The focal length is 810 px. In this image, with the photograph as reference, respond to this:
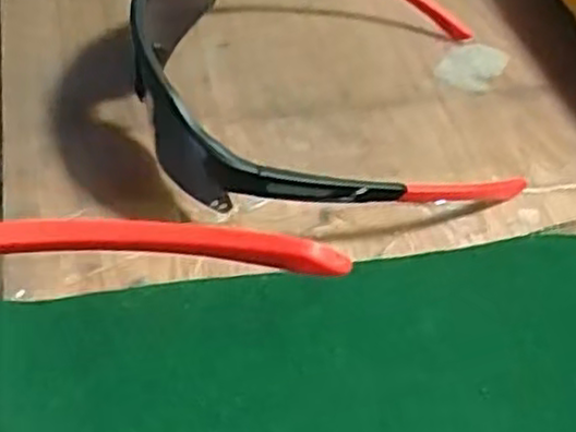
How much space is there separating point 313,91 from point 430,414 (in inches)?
6.78

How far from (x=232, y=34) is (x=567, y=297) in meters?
0.208

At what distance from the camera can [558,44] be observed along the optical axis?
0.425 metres

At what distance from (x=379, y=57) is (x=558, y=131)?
9.5 cm

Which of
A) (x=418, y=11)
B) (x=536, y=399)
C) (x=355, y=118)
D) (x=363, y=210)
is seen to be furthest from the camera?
(x=418, y=11)

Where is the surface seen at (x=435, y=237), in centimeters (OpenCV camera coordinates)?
(6.2, 0.9, 34.6)

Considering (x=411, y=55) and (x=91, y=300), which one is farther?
(x=411, y=55)

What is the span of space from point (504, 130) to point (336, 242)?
0.361ft

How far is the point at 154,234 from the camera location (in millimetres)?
150

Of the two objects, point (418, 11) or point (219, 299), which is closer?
point (219, 299)

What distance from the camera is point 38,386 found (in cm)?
28.0

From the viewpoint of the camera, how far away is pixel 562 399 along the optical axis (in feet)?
0.996

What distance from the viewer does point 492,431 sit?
0.960 ft

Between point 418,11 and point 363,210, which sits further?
point 418,11

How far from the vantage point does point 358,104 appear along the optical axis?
1.282ft

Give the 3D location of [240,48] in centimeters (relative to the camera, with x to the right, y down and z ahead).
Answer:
(-2.4, -8.6, 41.2)

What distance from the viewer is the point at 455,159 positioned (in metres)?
0.372

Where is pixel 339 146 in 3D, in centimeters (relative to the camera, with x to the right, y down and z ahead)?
(2.4, -3.2, 37.5)

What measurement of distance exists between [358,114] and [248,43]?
0.073m

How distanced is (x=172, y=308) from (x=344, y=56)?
0.570 feet

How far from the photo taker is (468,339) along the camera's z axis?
31.3cm

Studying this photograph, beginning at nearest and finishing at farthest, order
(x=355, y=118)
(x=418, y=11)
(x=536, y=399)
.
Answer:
1. (x=536, y=399)
2. (x=355, y=118)
3. (x=418, y=11)

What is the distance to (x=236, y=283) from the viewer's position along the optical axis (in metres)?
0.320
